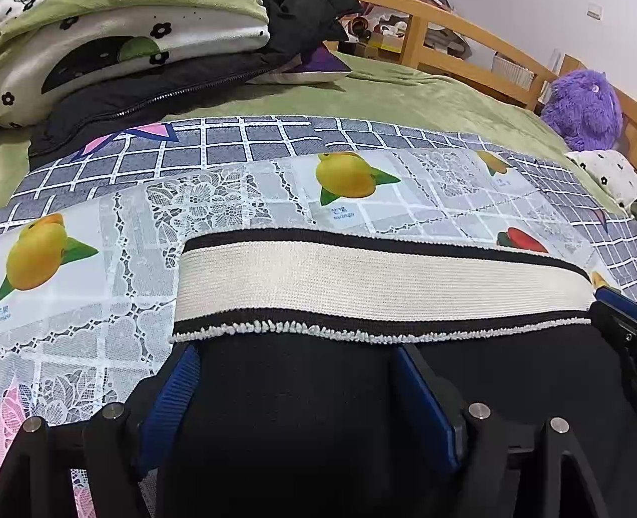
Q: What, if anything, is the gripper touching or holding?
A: the black fabric garment
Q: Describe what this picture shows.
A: A black garment with a cream band along its top edge lies on a fruit-patterned plastic cloth on a bed, with gripper jaws at the lower edge and bedding and a fluffy purple object behind.
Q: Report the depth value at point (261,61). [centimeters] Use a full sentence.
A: The distance from the camera to point (261,61) comes out to 38.1 centimeters.
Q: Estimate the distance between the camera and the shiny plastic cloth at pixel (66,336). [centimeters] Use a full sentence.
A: The camera sees the shiny plastic cloth at pixel (66,336) at a depth of 12.2 centimeters.
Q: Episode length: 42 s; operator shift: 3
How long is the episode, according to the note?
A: 42 s
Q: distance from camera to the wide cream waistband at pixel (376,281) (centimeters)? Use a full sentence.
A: The range from the camera to the wide cream waistband at pixel (376,281) is 12.8 centimeters.
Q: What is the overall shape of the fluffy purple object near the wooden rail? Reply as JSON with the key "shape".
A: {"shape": "rounded"}
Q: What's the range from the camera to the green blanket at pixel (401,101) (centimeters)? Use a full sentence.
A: Along the camera's viewing axis, the green blanket at pixel (401,101) is 52.4 centimeters out.
